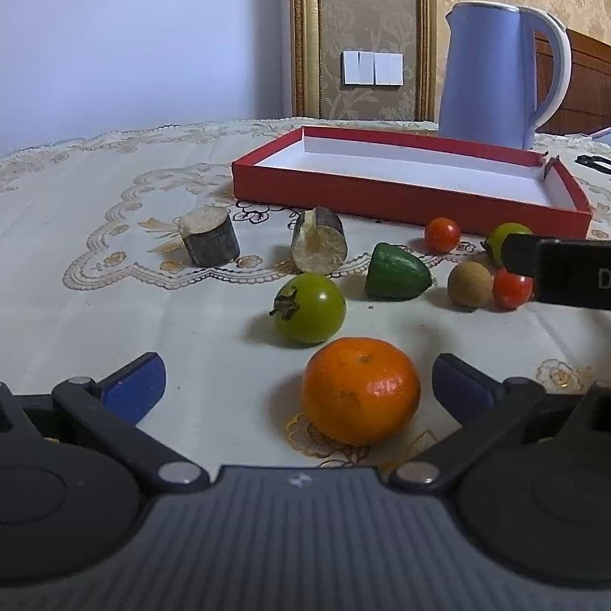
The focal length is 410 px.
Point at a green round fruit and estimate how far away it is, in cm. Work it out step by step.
Pixel: (309, 309)
Endpoints: (279, 330), (338, 288)
Apparent size = sqrt((338 - 279)**2 + (330 - 288)**2) = 72 px
Physical size ~ 3.4 cm
Distance = focal length * physical size / apparent size = 410 * 3.4 / 72 = 19.4 cm
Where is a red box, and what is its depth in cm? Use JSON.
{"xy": [530, 187], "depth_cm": 40.0}
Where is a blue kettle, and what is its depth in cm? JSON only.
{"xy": [490, 81], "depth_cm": 47.4}
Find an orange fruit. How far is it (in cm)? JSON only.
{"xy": [360, 386], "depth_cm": 13.3}
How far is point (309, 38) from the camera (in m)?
0.890
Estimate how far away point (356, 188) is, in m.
0.321
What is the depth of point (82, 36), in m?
0.816
